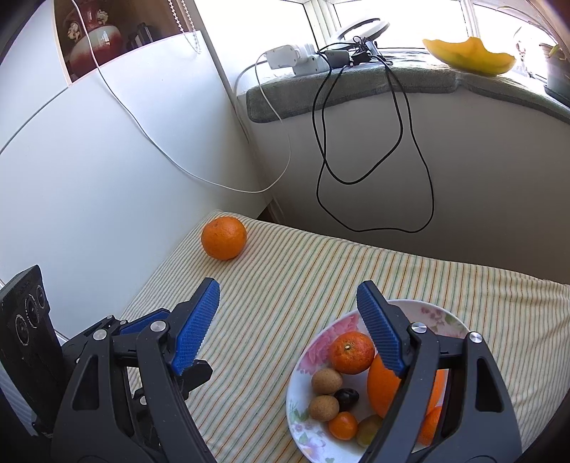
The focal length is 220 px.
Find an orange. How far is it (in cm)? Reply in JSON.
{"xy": [224, 237], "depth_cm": 30.4}
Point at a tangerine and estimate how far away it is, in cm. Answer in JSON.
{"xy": [383, 383], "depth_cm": 11.2}
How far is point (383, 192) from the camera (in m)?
0.41
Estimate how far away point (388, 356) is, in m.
0.07
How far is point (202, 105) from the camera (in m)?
0.39
